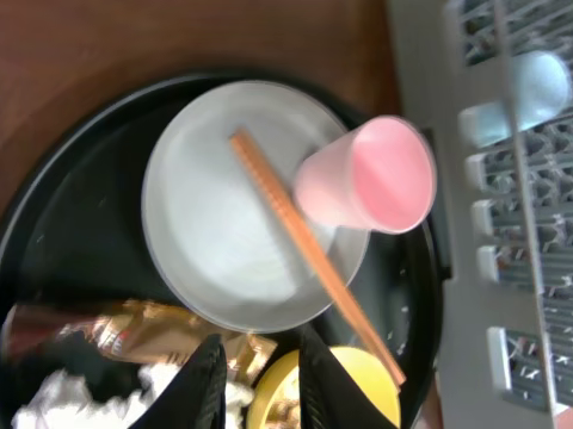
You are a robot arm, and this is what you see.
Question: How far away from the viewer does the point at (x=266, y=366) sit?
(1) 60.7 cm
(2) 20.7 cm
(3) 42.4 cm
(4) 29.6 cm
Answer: (4) 29.6 cm

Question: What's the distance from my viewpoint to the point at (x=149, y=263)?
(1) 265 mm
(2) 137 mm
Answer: (1) 265 mm

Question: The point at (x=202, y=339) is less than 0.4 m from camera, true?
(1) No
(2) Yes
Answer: (2) Yes

